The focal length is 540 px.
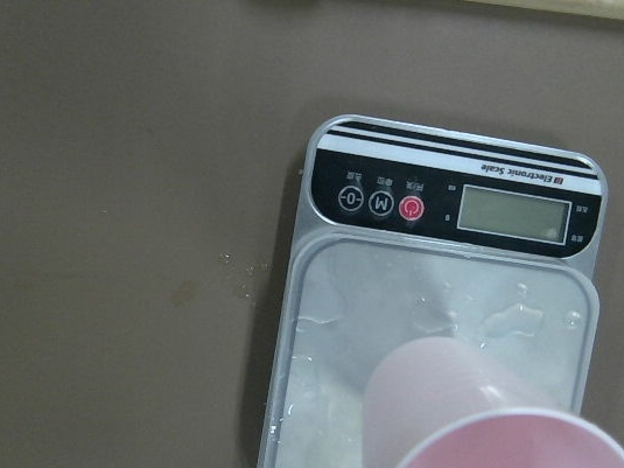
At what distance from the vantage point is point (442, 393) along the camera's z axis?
0.18 metres

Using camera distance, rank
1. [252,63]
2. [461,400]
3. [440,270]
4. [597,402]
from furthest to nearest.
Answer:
[597,402]
[252,63]
[440,270]
[461,400]

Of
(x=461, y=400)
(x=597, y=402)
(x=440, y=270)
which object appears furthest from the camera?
(x=597, y=402)

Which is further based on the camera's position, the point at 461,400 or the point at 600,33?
the point at 600,33

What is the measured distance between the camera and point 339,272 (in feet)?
0.78

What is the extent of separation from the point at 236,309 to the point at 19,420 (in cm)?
12.2

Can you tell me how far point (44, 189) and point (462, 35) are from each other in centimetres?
21.9

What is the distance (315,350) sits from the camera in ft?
0.79

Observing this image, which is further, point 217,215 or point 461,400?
point 217,215

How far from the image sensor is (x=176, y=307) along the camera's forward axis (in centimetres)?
27.5

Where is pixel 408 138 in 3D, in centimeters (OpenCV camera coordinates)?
(4.5, -4.4, 25.0)

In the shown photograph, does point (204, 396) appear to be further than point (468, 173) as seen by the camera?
Yes

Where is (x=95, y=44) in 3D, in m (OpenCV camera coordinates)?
(-0.103, -0.090, 0.261)

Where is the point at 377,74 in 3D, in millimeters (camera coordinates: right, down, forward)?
(32, -79, 268)

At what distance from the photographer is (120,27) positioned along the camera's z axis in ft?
0.86

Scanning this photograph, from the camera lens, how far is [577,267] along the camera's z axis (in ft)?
0.85

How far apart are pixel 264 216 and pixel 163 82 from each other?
8.1 centimetres

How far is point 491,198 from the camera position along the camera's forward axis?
255 millimetres

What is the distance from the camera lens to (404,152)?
25.1cm

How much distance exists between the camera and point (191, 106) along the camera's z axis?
10.45 inches

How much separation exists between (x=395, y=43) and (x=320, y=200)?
89 mm

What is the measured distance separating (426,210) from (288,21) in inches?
4.47

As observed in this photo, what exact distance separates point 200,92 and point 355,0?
8.8 centimetres
